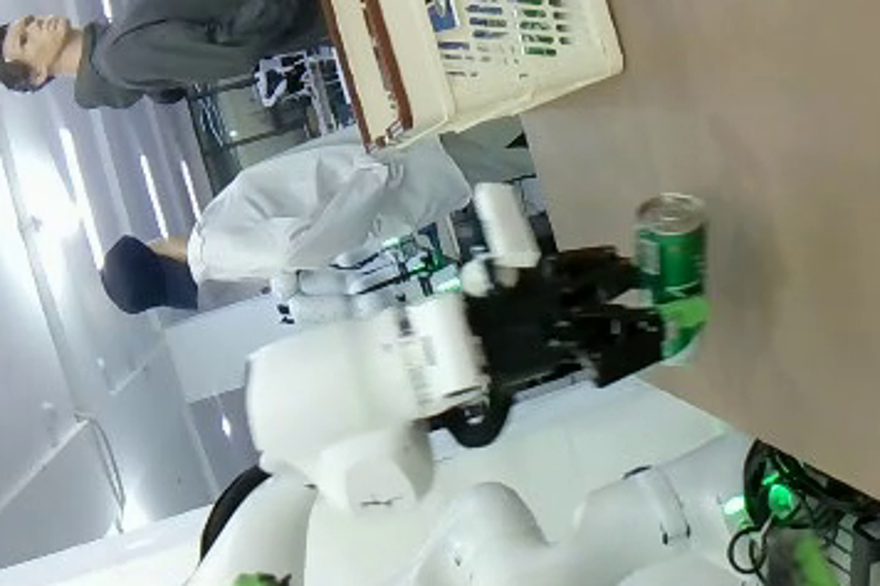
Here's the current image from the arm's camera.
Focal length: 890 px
Compute the depth of the green-rimmed can in camera coordinates. Round it.
=> approximately 64 centimeters
Measure longest side of the green-rimmed can. Round it.
=> approximately 13 centimeters
Looking at the green-rimmed can, how wide is it? Round it.
=> approximately 5 centimeters
